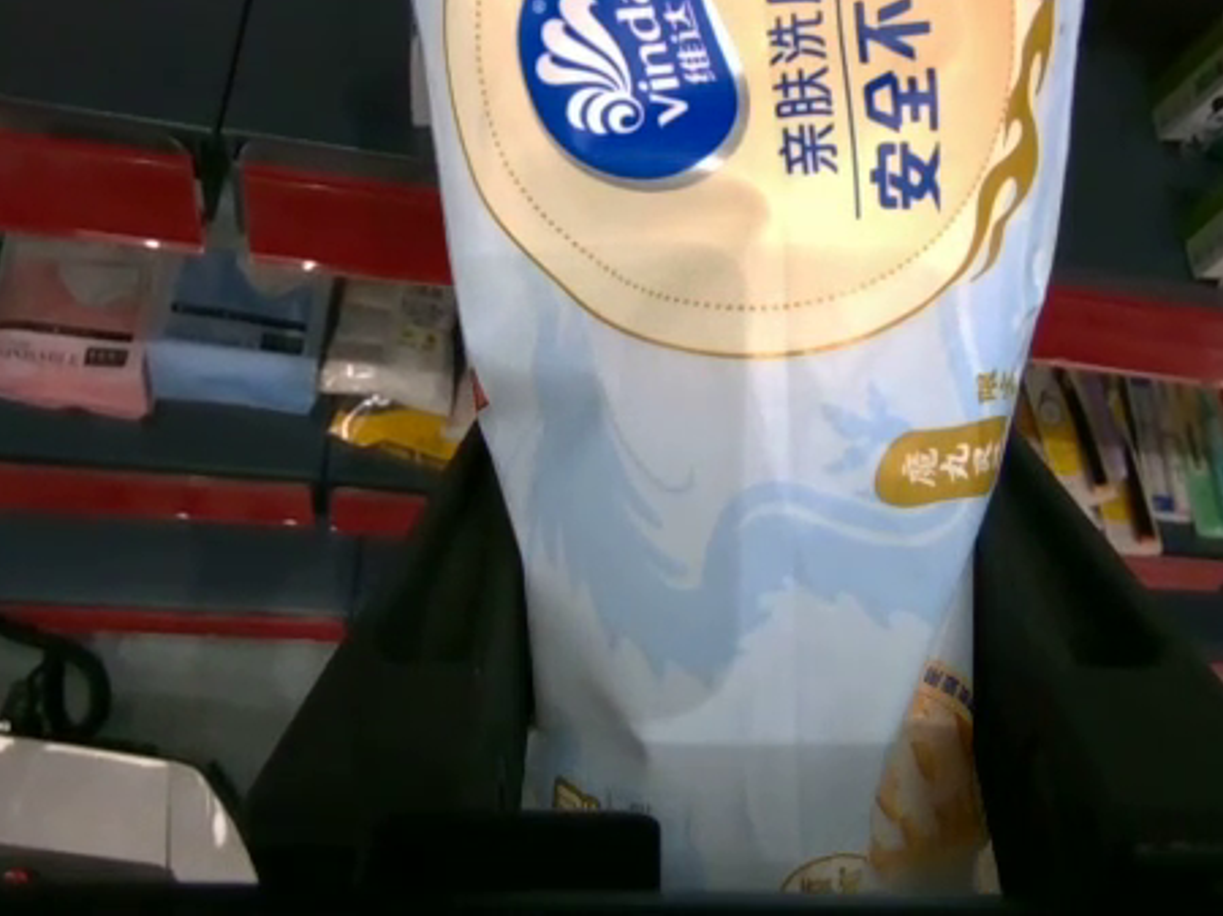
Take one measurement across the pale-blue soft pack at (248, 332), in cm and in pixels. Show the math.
True size ≈ 11.3 cm
Endpoints: (164, 320), (320, 343)
Size in the image = √((320 − 164)² + (343 − 320)²) = 158 px
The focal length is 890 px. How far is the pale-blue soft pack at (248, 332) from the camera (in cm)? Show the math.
Depth = focal length × true size / size in the image = 890 × 11.3 / 158 = 63.7 cm
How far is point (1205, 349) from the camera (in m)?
0.421
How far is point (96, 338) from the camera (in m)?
0.655
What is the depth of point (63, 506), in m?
0.689
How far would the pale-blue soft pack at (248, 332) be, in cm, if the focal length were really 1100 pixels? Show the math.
Depth = focal length × true size / size in the image = 1100 × 11.3 / 158 = 78.7 cm
